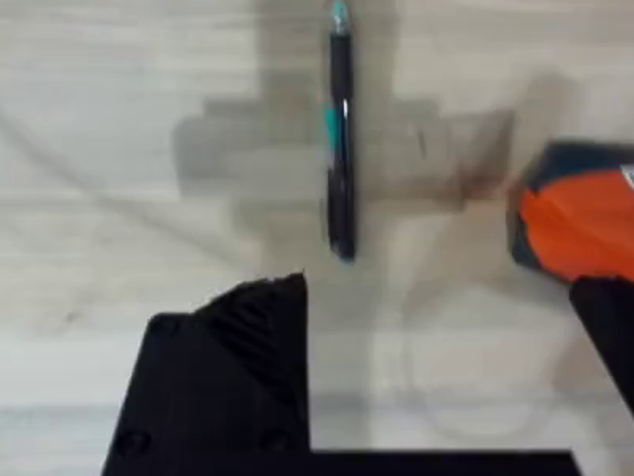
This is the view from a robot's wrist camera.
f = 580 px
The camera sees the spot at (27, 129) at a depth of 0.302 m.
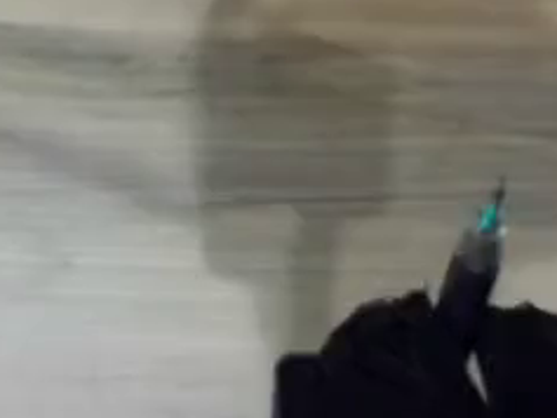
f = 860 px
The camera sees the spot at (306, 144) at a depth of 0.229 m.
